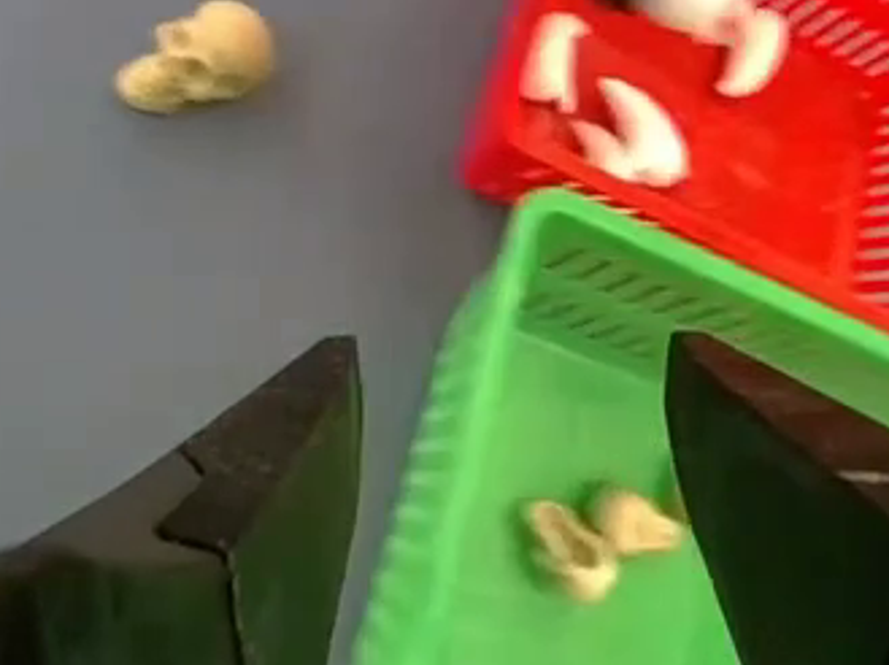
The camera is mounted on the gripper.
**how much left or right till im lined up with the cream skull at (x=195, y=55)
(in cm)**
Left 6.1 centimetres

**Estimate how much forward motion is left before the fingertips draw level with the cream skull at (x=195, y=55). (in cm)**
Roughly 9.3 centimetres

